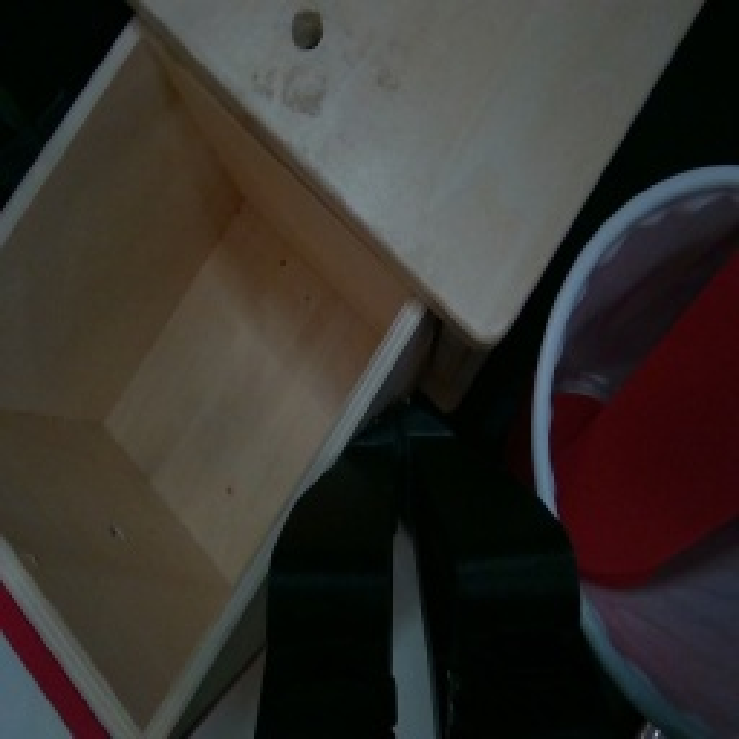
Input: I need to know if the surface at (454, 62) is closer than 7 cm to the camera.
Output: no
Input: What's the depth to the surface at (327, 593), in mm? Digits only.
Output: 71
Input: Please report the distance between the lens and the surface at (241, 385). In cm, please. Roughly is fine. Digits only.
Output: 21
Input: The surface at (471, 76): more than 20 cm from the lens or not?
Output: no
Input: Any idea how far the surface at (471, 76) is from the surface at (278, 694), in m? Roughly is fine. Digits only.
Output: 0.12
